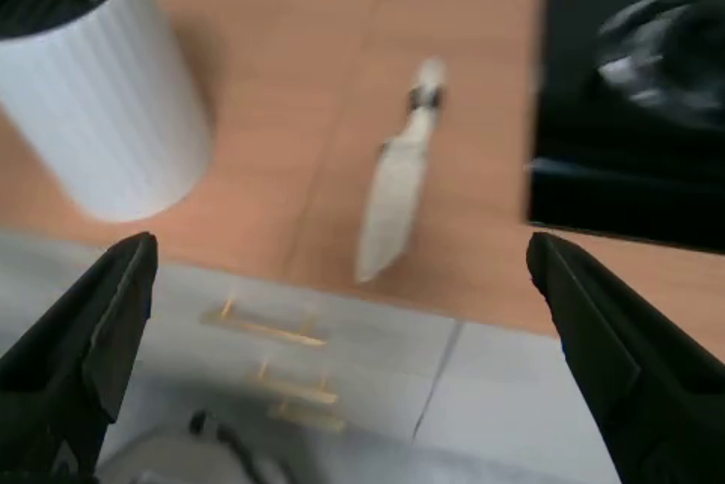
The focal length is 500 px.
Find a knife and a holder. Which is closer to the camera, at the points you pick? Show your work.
Knife: at (398, 186), depth ≈ 46.1 cm
Holder: at (77, 98), depth ≈ 34.3 cm
Compare the depths: 34.3 < 46.1
Answer: holder
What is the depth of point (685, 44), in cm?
51.3
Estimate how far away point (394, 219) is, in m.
0.45
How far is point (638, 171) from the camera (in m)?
0.46
